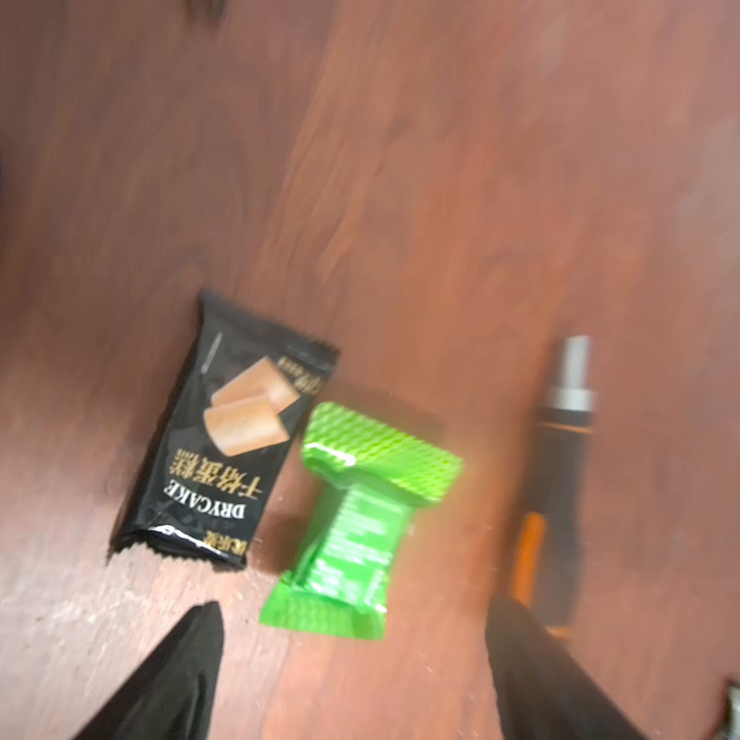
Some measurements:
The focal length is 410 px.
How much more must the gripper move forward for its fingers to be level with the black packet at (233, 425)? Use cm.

Around 5.3 cm

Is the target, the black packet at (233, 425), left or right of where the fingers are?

Left

